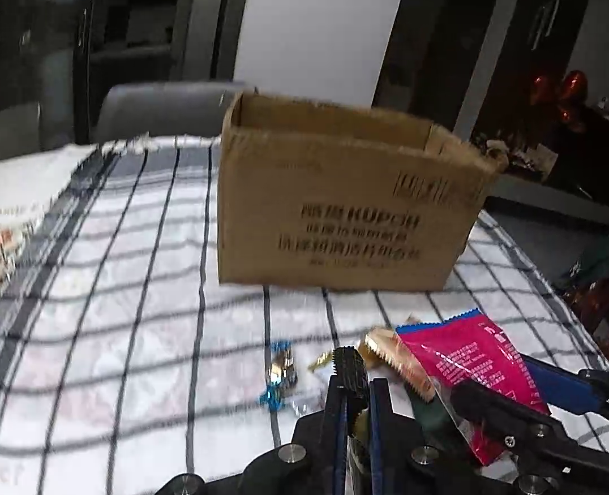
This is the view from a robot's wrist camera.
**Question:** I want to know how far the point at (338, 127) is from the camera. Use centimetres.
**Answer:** 37.6 centimetres

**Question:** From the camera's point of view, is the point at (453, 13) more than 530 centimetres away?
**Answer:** No

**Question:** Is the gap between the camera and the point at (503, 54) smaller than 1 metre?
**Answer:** No

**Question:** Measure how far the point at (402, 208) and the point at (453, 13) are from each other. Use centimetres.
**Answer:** 332.3 centimetres

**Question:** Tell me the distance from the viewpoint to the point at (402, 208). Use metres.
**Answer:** 0.281 metres

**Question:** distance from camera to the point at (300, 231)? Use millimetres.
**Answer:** 287 millimetres

